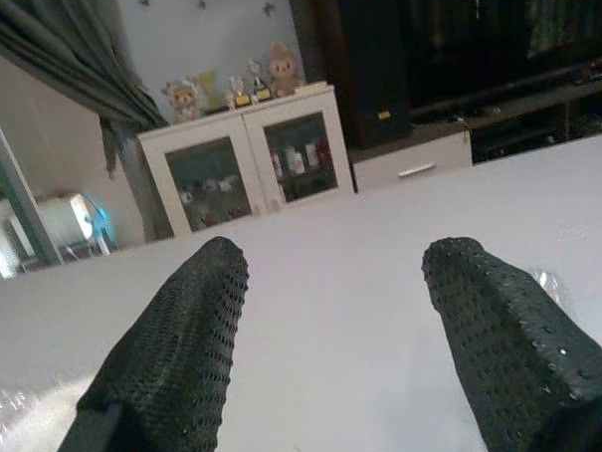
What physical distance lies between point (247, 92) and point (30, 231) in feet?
2.739

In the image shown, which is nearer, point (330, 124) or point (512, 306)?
point (512, 306)

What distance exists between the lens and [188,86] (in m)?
1.265

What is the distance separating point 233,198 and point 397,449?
106.0cm

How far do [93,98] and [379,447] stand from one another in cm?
130.9

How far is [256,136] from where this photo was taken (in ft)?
3.884

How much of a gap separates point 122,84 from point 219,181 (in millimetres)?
431

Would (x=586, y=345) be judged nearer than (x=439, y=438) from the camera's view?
Yes

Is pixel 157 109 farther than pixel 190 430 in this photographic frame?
Yes

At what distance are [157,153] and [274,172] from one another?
336mm

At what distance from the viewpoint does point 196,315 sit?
70 mm

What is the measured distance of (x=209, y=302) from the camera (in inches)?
3.00

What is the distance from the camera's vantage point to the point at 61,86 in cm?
119.4

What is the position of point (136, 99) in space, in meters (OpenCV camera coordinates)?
(-0.513, -0.398, 1.266)

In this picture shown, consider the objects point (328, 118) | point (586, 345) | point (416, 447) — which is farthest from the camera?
point (328, 118)

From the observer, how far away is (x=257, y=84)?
1340 mm

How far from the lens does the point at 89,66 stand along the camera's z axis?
1202 mm

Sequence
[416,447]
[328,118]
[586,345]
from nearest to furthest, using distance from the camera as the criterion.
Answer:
[586,345]
[416,447]
[328,118]

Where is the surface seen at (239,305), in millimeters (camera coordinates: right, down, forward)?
(-15, 19, 98)

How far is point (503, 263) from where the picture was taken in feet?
0.261

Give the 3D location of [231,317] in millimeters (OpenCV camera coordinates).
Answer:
(-15, 20, 90)

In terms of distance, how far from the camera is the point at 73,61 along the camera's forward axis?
117.9 centimetres
